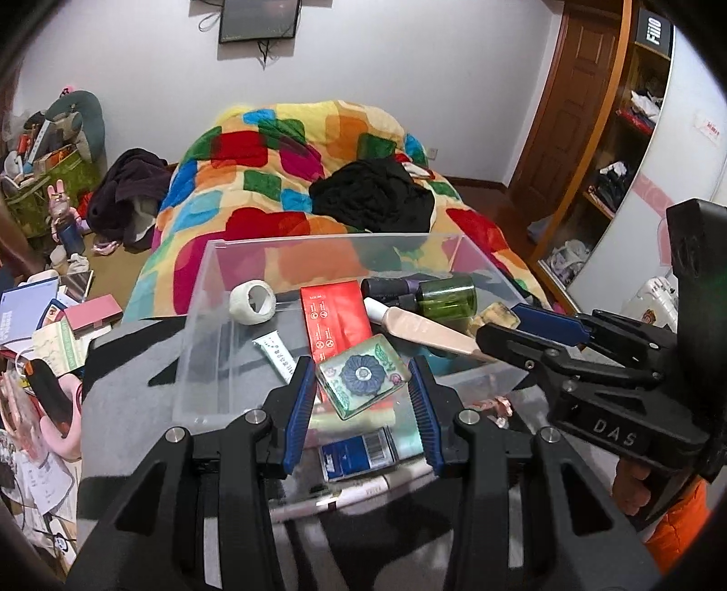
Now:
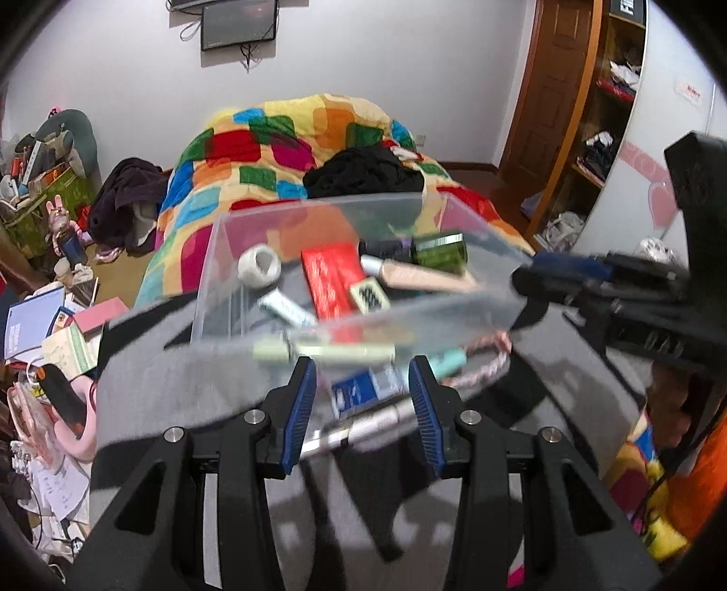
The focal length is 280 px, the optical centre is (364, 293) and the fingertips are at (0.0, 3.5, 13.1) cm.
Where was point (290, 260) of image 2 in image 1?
[287, 292]
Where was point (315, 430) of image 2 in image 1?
[303, 489]
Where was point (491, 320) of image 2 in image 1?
[495, 383]
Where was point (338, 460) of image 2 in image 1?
[323, 523]
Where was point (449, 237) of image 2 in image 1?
[459, 286]
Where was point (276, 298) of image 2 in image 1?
[269, 339]
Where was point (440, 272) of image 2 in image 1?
[446, 326]
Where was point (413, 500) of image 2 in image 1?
[396, 563]
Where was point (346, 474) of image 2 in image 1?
[331, 536]
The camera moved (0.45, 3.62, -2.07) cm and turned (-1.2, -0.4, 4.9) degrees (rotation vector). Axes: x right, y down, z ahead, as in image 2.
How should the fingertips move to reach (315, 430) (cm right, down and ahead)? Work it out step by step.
In image 1: (303, 489)
Lens distortion: too large to triangulate
Depth by eye ≈ 17.0 cm
Right of the camera ≈ -3.3 cm
Down from the camera ≈ 9.2 cm
Offset = (right, down, depth) − fingertips = (-3.3, 9.2, 17.0) − (0.0, 3.5, 13.1) = (-3.3, 5.7, 3.9) cm
Between the fingers? no
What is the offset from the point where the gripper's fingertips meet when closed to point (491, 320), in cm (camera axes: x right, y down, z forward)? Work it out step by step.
In image 1: (495, 383)
Lens distortion: too large to triangulate
Depth by eye ≈ 21.1 cm
Right of the camera ≈ 10.4 cm
Down from the camera ≈ 2.2 cm
Offset = (right, down, depth) − fingertips = (10.4, 2.2, 21.1) − (0.0, 3.5, 13.1) = (10.4, -1.3, 8.0) cm
Between the fingers? no
